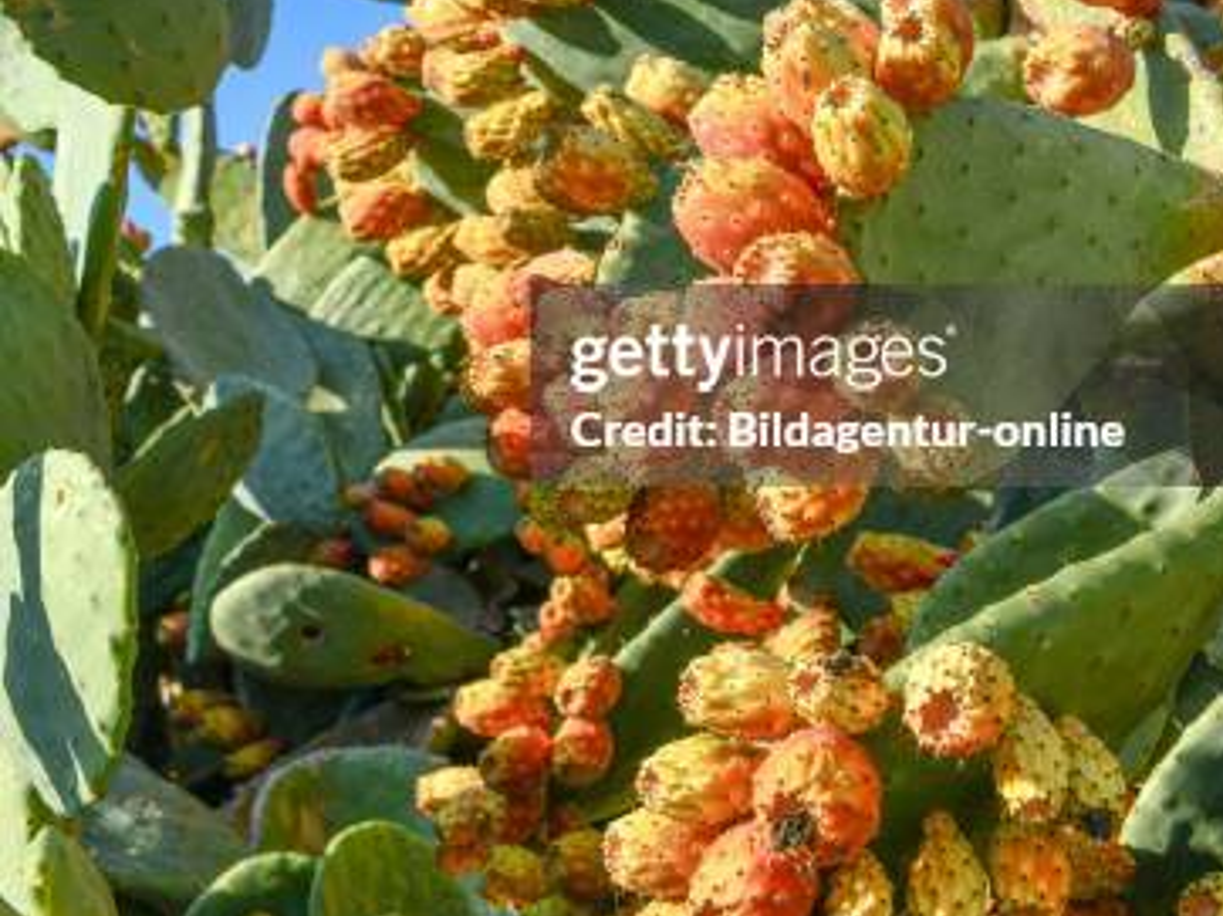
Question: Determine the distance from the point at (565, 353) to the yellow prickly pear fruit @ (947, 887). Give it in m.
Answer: ~0.36 m

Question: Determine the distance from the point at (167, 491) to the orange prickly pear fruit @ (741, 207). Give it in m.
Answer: ~0.88 m

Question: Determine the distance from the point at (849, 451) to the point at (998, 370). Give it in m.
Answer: ~0.15 m

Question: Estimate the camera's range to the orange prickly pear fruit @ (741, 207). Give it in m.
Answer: ~1.35 m

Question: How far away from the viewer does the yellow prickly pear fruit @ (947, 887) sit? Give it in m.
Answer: ~1.26 m

